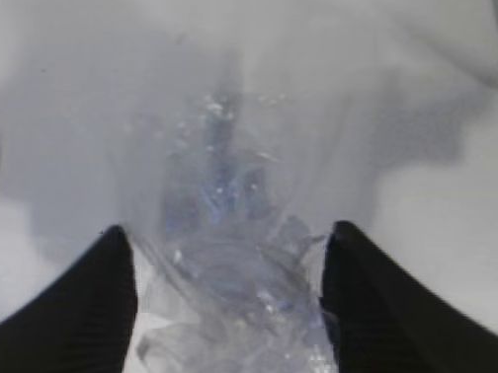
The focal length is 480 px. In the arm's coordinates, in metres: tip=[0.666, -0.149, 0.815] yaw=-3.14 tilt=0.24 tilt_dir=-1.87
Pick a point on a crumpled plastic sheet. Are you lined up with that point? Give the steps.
Crumpled plastic sheet: pixel (229, 283)
Going straight down, the gripper lands at: (222, 217)
Gap right in the image ~ 0.002 m
Gap up in the image ~ -0.016 m
Image right, in the arm's axes = (cos(yaw), sin(yaw)) = (cos(-3.14), sin(-3.14)) = (-1.000, -0.002)
Image up, in the arm's axes = (-sin(yaw), cos(yaw)) = (0.002, -1.000)
Move = gap right * image right + gap up * image up = 0.002 * (-1.000, -0.002) + (-0.016) * (0.002, -1.000) = (-0.002, 0.016) m
Target = tip + move = (0.666, -0.149) + (-0.002, 0.016) = (0.664, -0.133) m
Length of the move = sqrt((-0.002)**2 + 0.016**2) = 0.016 m
Lined up (within 0.02 m)? 0.016 < 0.02, so yes
